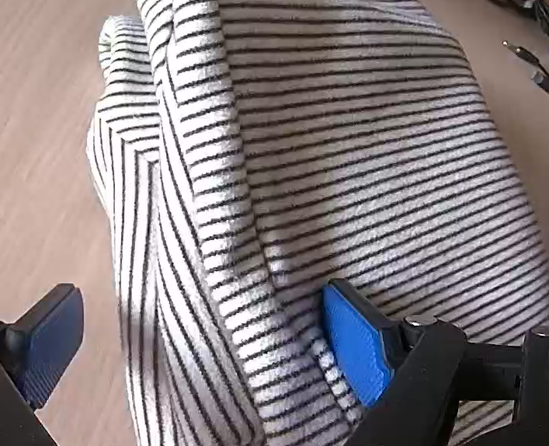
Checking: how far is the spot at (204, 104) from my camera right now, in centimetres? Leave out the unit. 13.8
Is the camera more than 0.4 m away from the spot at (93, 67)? No.
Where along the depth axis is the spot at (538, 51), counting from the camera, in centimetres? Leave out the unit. 44.0
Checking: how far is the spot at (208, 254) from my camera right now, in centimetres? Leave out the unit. 14.0
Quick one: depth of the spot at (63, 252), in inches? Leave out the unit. 7.0
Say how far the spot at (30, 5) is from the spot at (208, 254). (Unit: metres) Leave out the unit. 0.150
